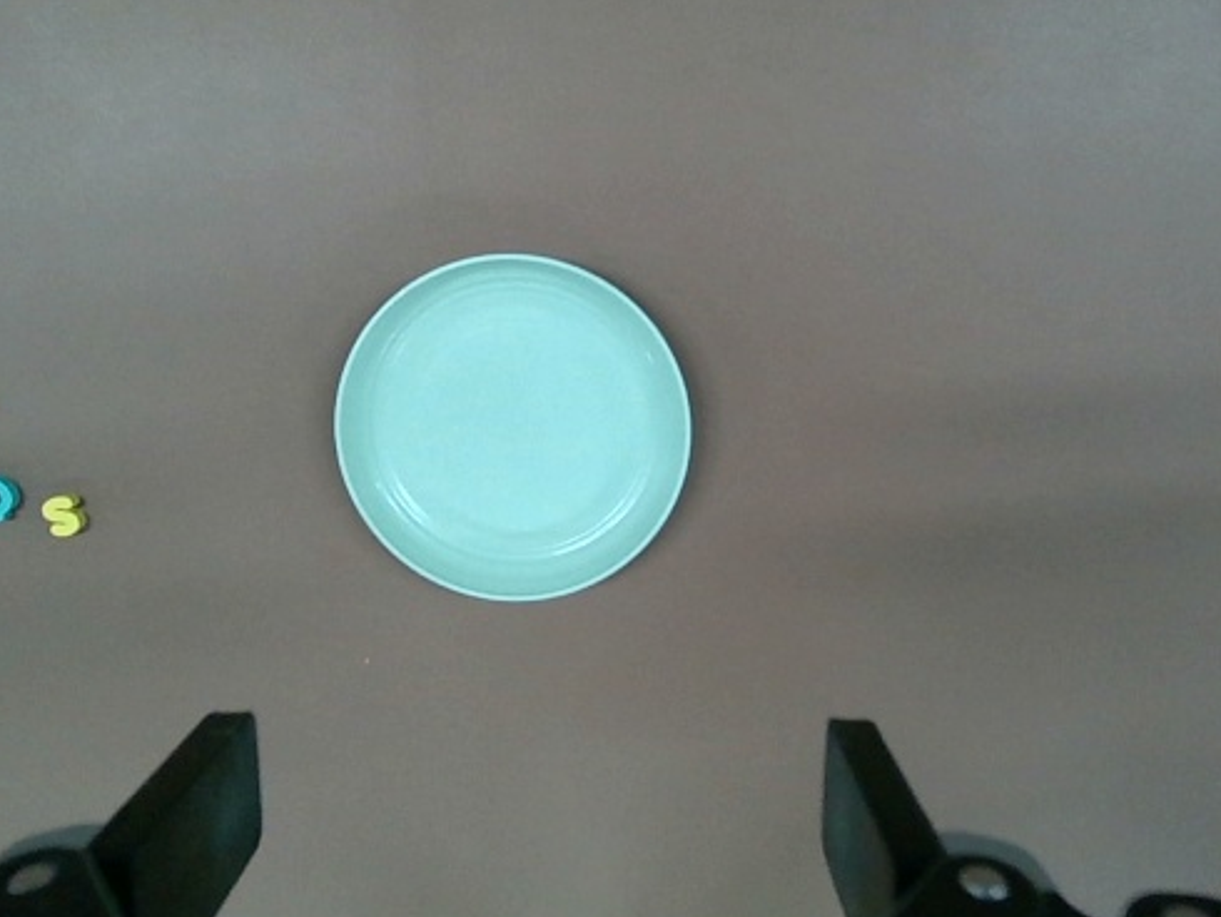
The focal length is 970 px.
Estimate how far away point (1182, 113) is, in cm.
52.3
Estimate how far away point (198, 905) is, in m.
0.13
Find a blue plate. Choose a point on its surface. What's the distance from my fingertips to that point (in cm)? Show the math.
Where the fingertips would meet: at (550, 741), depth ≈ 16.4 cm
Blue plate: at (512, 397), depth ≈ 55.3 cm
Forward = object depth - fingertip depth = 55.3 - 16.4 = 38.9 cm
Right of the fingertips ≈ -4.8 cm
Down from the fingertips ≈ -5.6 cm
Total distance = √(forward² + right² + down²) = √(38.9² + (-4.8)² + (-5.6)²) = 39.6 cm
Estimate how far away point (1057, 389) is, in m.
0.55
